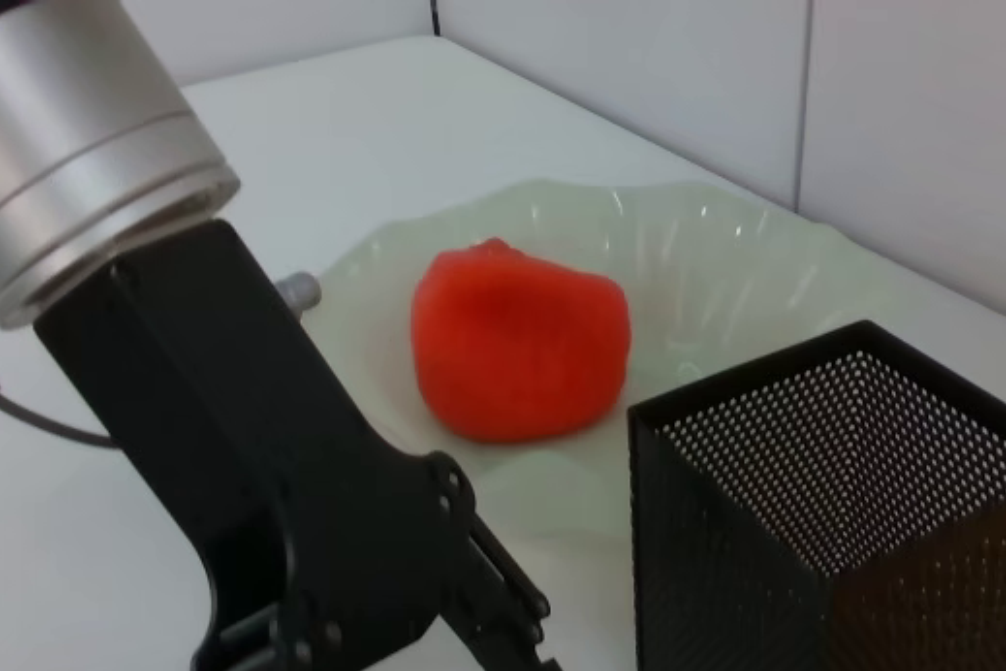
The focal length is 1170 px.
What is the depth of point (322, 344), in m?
0.430
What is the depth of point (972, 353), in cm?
48.7
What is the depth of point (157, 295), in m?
0.213
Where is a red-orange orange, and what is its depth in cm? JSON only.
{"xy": [516, 342], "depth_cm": 42.5}
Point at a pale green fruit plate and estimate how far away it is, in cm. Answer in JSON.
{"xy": [739, 264], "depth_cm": 49.0}
